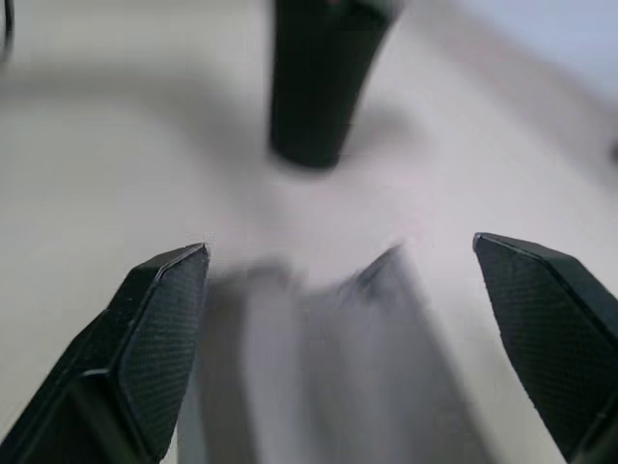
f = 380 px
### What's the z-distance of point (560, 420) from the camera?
approx. 68 millimetres

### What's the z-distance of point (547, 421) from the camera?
approx. 72 millimetres

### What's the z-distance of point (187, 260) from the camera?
approx. 87 millimetres

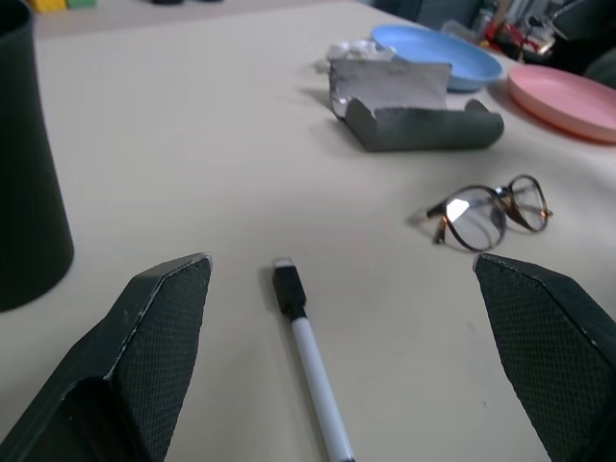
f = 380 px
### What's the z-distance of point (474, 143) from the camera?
approx. 384 millimetres

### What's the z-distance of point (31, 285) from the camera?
approx. 182 millimetres

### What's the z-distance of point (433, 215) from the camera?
approx. 280 millimetres

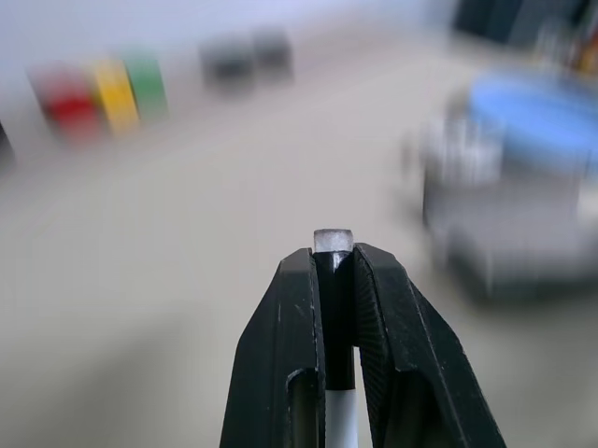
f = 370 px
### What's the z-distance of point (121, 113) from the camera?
approx. 427 millimetres

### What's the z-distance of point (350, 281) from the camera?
approx. 91 millimetres

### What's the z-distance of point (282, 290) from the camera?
approx. 73 millimetres

